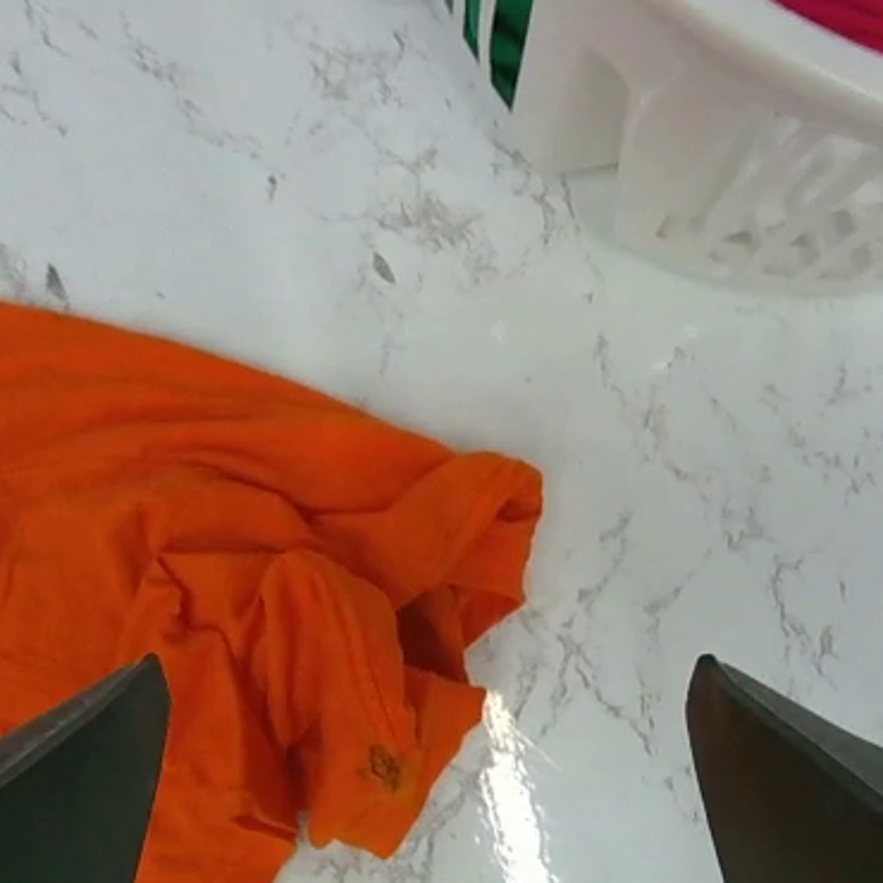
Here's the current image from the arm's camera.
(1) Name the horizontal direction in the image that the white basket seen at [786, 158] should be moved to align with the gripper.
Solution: Left.
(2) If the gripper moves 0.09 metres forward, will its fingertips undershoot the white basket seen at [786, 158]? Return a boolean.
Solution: True
